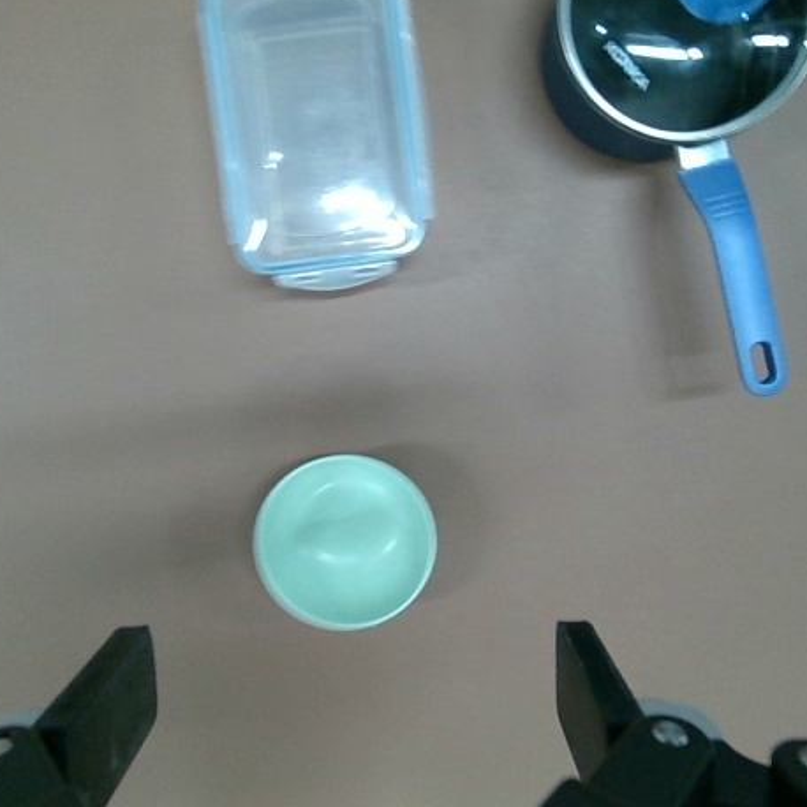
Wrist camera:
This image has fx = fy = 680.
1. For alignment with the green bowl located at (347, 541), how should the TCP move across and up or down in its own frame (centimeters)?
2.8 cm left / 10.9 cm down
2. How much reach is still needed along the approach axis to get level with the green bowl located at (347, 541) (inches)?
14.7 in
